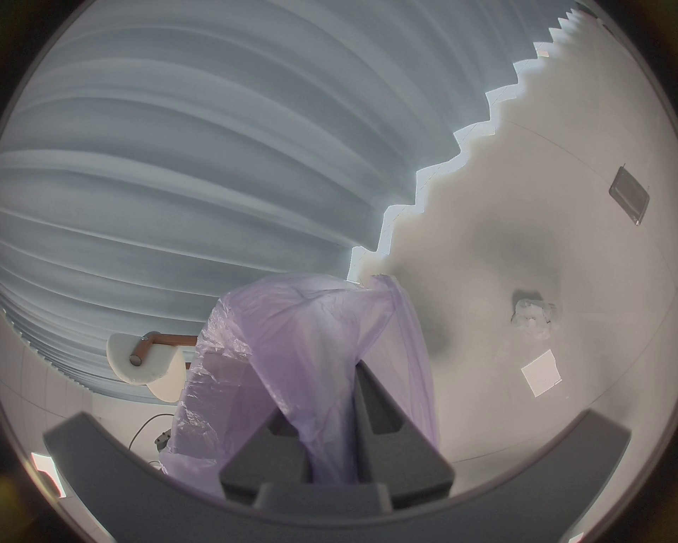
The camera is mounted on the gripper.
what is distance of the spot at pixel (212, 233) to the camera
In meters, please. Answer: 0.434 m
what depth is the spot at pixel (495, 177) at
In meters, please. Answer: 0.367 m
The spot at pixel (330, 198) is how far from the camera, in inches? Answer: 19.9 in
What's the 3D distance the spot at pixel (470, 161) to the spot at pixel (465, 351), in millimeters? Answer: 552 mm
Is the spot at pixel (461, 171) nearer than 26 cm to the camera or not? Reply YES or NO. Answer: NO
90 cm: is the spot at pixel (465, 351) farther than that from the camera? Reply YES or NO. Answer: NO
